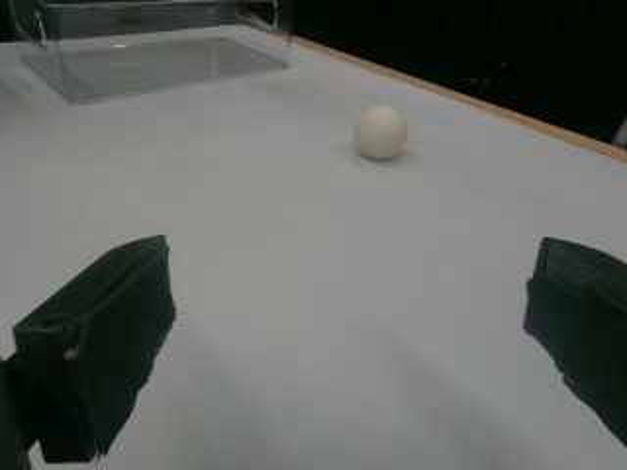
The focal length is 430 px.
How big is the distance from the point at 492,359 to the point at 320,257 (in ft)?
0.311

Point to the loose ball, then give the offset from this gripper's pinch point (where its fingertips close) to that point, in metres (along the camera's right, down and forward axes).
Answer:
[383,130], offset (0.043, -0.084, 0.194)

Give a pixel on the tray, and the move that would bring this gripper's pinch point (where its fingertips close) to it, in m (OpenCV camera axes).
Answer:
(155, 49), offset (-0.151, -0.178, 0.272)

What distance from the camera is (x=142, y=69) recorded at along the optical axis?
38.7 centimetres

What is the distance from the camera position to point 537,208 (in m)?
0.291

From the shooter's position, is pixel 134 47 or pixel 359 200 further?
pixel 134 47

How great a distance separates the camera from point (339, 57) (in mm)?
559

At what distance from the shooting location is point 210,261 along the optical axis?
0.217 metres

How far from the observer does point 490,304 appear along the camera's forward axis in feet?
0.691

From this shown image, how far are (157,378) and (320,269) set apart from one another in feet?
0.309

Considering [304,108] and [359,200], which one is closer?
[359,200]

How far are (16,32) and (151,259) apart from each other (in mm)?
466

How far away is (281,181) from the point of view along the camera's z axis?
0.288 metres

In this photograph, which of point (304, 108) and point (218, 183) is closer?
point (218, 183)

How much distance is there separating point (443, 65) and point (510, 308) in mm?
1711

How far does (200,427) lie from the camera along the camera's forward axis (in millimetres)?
146

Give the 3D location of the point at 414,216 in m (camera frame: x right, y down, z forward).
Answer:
(0.063, -0.012, 0.269)

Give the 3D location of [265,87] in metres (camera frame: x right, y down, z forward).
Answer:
(-0.050, -0.153, 0.439)

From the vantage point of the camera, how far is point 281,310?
0.638ft
